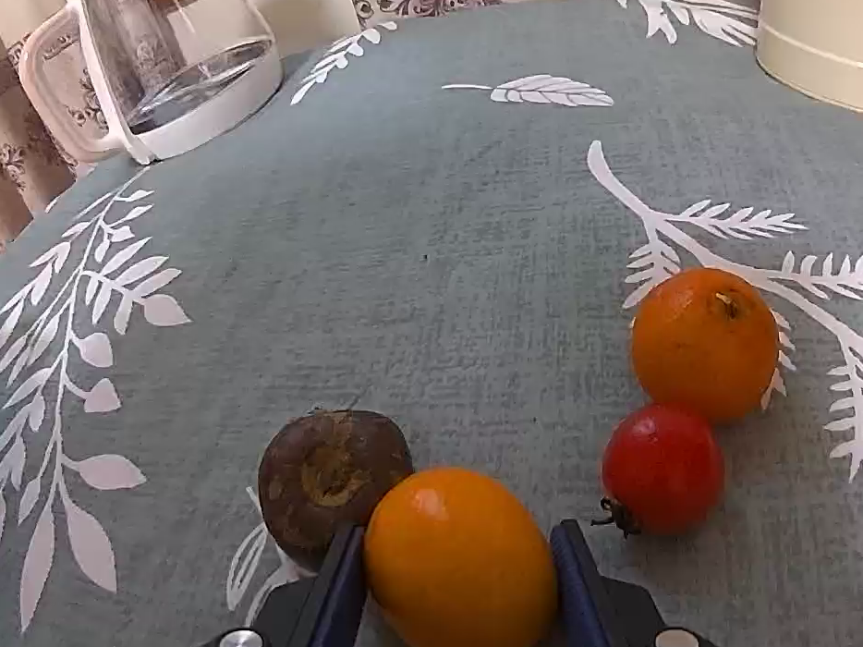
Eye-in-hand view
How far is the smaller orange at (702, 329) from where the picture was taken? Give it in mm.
124 mm.
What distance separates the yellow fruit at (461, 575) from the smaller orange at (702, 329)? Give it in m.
0.077 m.
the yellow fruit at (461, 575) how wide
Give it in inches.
1.7 in.
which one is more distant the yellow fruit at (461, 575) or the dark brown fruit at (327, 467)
The dark brown fruit.
